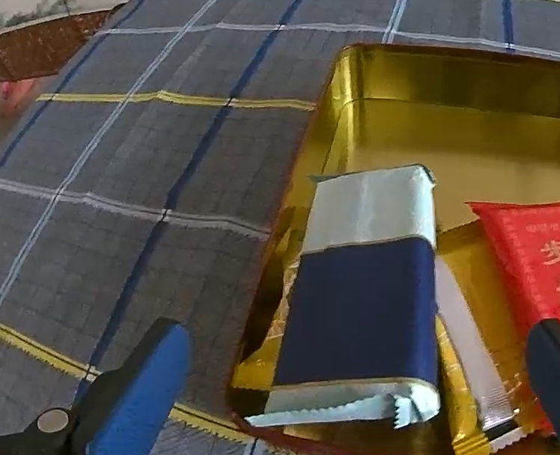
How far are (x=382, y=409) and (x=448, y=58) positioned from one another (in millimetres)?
223

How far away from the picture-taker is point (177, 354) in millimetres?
105

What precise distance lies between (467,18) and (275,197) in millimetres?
254

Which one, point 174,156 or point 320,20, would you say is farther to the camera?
point 320,20

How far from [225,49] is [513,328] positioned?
338 millimetres

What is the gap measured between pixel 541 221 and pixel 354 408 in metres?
0.11

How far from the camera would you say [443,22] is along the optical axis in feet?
1.19

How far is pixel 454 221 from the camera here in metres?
0.24

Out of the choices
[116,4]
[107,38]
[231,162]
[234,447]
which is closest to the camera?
[234,447]

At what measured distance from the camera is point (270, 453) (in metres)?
0.20

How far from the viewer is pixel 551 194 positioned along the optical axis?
0.24 meters

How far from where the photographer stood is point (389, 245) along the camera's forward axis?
0.17 m

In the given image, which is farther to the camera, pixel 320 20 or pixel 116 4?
pixel 116 4

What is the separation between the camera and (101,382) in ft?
0.28

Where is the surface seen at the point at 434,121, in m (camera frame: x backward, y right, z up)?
(-0.290, 0.102, 0.071)

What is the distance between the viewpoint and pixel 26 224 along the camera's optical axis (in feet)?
1.02

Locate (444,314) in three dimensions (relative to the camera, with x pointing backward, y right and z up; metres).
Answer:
(-0.161, 0.060, -0.033)

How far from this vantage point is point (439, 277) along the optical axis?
17.1cm

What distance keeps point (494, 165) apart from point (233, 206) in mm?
164

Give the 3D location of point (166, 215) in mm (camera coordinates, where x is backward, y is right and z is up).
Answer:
(-288, -73, 7)

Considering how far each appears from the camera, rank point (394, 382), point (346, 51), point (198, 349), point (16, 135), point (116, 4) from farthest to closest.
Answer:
point (116, 4) > point (16, 135) > point (346, 51) > point (198, 349) > point (394, 382)

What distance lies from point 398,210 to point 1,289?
10.65 inches
